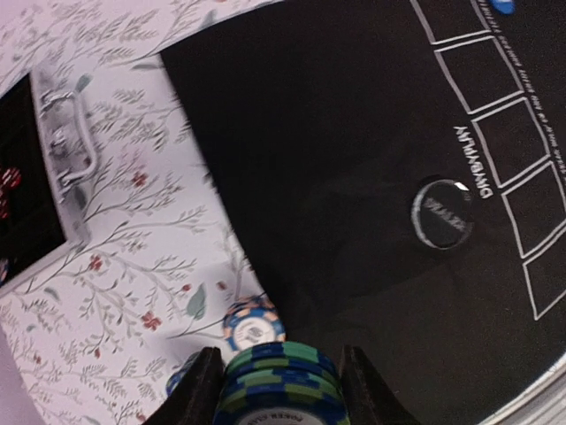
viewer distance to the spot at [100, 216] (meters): 0.245
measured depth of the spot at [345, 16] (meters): 0.232
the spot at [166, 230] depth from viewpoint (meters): 0.244
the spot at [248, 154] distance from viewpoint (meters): 0.239
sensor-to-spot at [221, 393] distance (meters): 0.078
